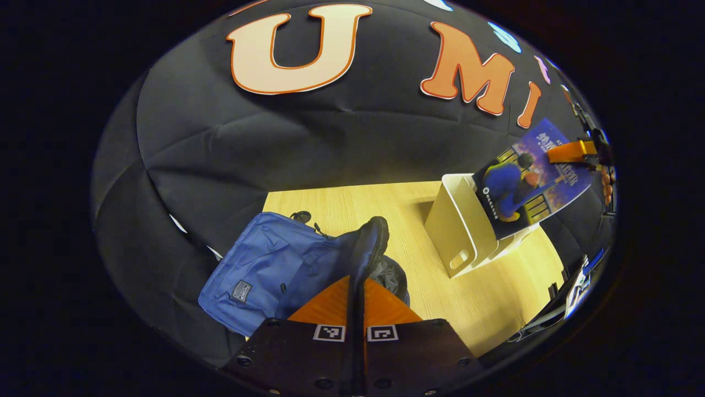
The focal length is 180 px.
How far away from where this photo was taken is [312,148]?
463 mm

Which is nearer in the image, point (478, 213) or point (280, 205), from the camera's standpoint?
point (478, 213)

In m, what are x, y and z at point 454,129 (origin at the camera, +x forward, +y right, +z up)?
(0.439, 0.323, 0.266)

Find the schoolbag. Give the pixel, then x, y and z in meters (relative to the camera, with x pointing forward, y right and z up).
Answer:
(275,269), at (0.304, -0.150, -0.147)

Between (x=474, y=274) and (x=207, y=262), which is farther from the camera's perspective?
(x=207, y=262)

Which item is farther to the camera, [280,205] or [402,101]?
[280,205]

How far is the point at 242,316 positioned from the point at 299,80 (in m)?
0.54

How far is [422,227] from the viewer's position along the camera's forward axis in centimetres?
51.2

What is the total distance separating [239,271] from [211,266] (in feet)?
1.46

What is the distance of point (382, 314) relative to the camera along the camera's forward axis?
0.266ft

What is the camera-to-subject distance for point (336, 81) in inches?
11.66

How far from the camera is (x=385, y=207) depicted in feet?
1.89

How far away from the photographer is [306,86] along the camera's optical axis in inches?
11.60

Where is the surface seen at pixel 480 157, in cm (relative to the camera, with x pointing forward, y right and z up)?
(56.9, 53.6, 22.1)

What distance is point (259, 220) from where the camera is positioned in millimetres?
375

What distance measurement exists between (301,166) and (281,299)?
1.385 feet

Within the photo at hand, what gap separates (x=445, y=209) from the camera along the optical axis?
40.2 cm

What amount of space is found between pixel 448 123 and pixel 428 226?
363 millimetres
